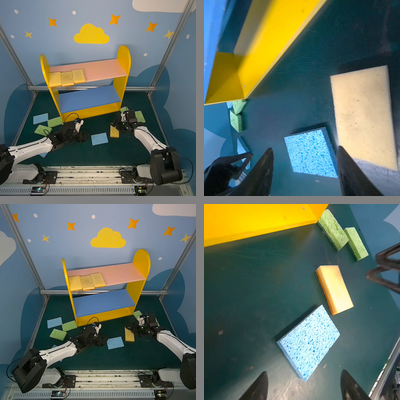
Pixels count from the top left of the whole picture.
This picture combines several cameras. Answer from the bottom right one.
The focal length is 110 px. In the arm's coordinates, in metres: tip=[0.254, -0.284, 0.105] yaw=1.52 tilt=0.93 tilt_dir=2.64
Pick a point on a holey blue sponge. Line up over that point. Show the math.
Holey blue sponge: at (308, 341)
Spot straight below the gripper: (271, 365)
Error right in the picture ≈ 0.058 m
Error up in the picture ≈ 0.035 m
Picture right, in the arm's axes = (cos(yaw), sin(yaw)) = (cos(1.52), sin(1.52)) = (0.051, 0.999)
Picture up, in the arm's axes = (-sin(yaw), cos(yaw)) = (-0.999, 0.051)
Move = error right × picture right + error up × picture up = 0.058 × (0.051, 0.999) + 0.035 × (-0.999, 0.051) = (-0.032, 0.060) m
Target = tip + move = (0.254, -0.284) + (-0.032, 0.060) = (0.222, -0.224) m
Length of the move = √((-0.032)² + 0.060²) = 0.068 m
Already lined up (within 0.02 m)? 0.068 ≥ 0.02, so no
